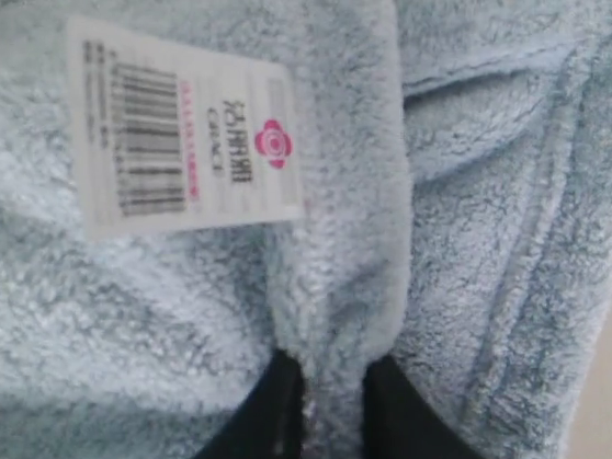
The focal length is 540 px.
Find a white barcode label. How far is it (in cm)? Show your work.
Location: (182, 132)
Edge pixels: (176, 44), (191, 229)
Size in pixels = √((191 - 176)² + (229 - 44)²) = 186 px
Actual size ≈ 3.4 cm
Distance = focal length · actual size / size in pixels = 540 · 3.4 / 186 = 9.9 cm
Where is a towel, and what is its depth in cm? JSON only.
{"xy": [500, 219], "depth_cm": 12.4}
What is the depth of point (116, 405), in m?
0.12
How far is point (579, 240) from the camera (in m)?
0.12
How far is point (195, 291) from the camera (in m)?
0.12
